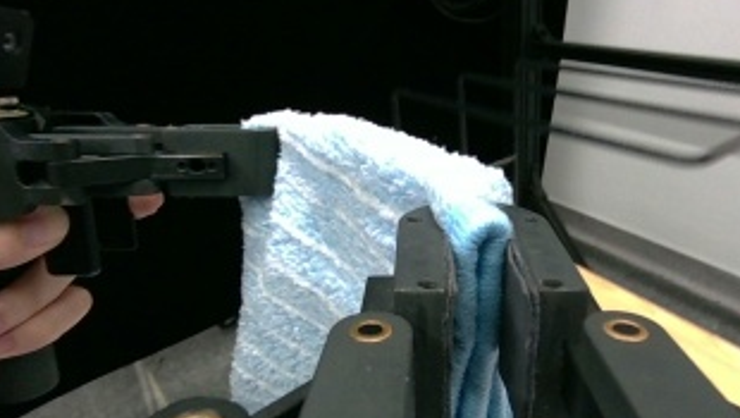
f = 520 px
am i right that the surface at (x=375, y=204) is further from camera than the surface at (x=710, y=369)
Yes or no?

No.

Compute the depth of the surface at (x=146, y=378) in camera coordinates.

About 4.7 ft.

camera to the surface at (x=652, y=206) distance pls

About 4.9 ft.

